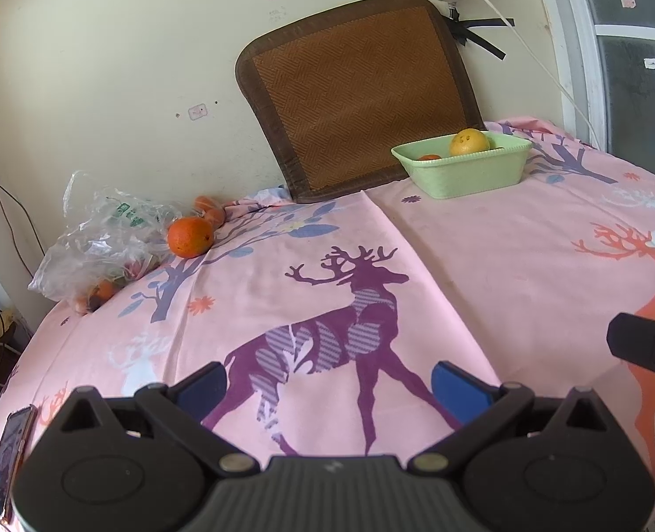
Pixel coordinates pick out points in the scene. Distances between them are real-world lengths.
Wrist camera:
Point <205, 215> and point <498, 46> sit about 665 mm from each other.
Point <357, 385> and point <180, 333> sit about 191 mm from each other.
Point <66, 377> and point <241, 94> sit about 519 mm from each other.
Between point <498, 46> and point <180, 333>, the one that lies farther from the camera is point <498, 46>.
